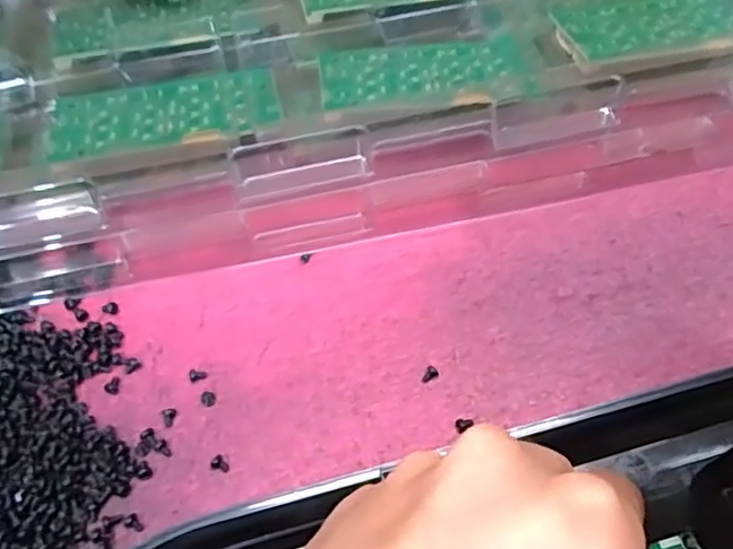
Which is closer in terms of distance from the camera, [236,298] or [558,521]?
[558,521]

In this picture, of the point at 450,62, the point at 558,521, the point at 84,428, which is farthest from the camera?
the point at 450,62

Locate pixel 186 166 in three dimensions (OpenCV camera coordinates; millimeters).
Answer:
(-73, -44, 267)

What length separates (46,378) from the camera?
24.7 cm

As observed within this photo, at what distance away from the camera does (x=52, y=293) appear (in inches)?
10.61

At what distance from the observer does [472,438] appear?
0.480ft

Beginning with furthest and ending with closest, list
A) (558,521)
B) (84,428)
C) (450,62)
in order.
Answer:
(450,62)
(84,428)
(558,521)

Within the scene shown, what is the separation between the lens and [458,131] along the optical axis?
0.255 meters

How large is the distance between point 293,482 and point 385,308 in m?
0.075

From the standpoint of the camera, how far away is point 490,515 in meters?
0.133

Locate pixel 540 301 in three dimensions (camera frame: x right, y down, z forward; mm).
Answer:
(70, 11, 266)

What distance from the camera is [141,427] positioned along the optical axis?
24.1cm

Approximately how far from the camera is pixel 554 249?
0.911 feet

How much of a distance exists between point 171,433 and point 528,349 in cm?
13.7

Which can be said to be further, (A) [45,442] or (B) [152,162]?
(B) [152,162]

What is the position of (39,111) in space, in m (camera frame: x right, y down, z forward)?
(-0.141, -0.070, 0.285)

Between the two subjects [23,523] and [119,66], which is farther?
[119,66]

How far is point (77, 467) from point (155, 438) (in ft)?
0.089

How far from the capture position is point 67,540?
22.0 cm

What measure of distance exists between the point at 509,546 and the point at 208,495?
0.134 m

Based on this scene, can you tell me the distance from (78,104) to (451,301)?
18.0 cm

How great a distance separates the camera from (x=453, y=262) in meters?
0.274

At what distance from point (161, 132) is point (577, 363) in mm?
189
